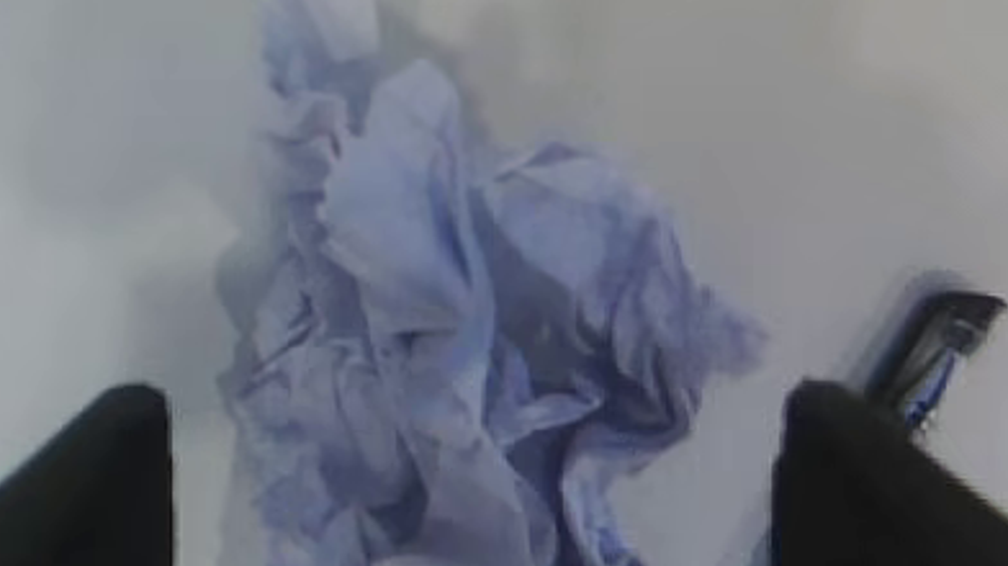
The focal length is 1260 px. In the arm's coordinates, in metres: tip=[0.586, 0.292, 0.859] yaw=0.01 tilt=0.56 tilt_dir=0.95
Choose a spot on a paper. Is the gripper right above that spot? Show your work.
Paper: pixel (466, 443)
Spot straight below the gripper: (300, 385)
Gap right in the image ≈ 0.010 m
Gap up in the image ≈ -0.003 m
Image right, in the arm's axes = (cos(yaw), sin(yaw)) = (cos(0.01), sin(0.01)) = (1.000, 0.010)
Image up, in the arm's axes = (-sin(yaw), cos(yaw)) = (-0.010, 1.000)
Move = gap right × image right + gap up × image up = 0.010 × (1.000, 0.010) + (-0.003) × (-0.010, 1.000) = (0.010, -0.003) m
New position = tip + move = (0.586, 0.292) + (0.010, -0.003) = (0.596, 0.289) m
Distance to move = √(0.010² + (-0.003)²) = 0.010 m
Lined up (within 0.02 m)? 0.010 < 0.02, so yes
